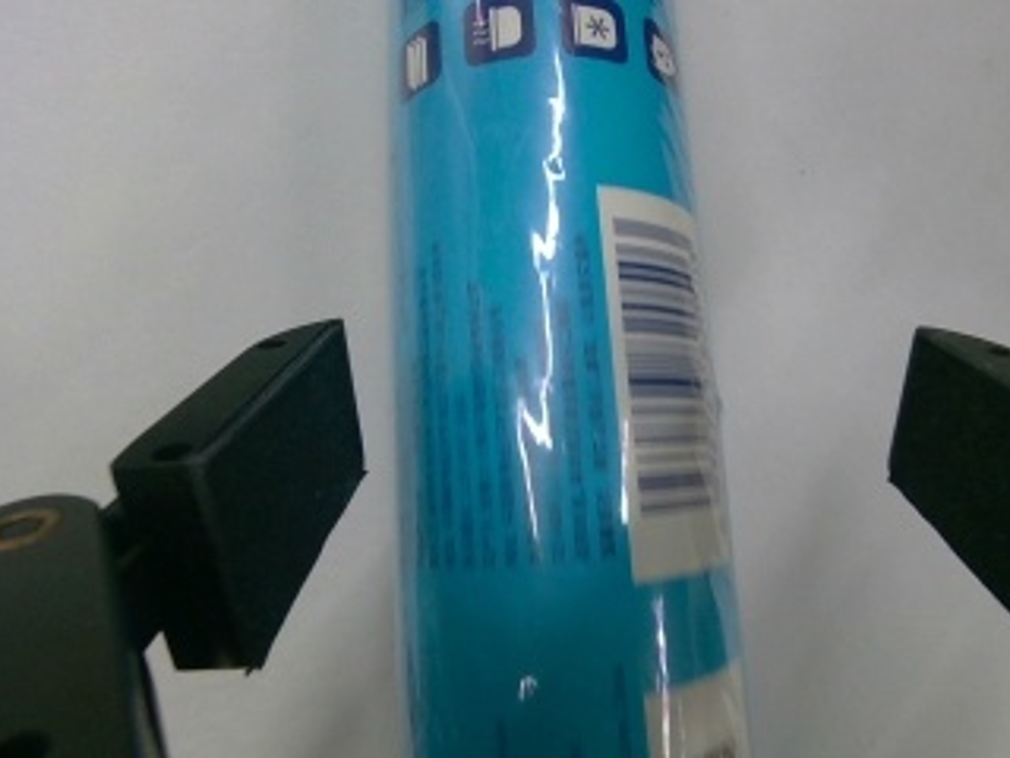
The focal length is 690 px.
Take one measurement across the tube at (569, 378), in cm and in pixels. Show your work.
Actual size ≈ 5.2 cm
Edge pixels: (397, 382), (713, 376)
Apparent size = √((713 - 397)² + (382 - 376)²) = 316 px
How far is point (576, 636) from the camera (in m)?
0.10
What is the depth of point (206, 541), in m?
0.07
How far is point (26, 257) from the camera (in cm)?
15.4
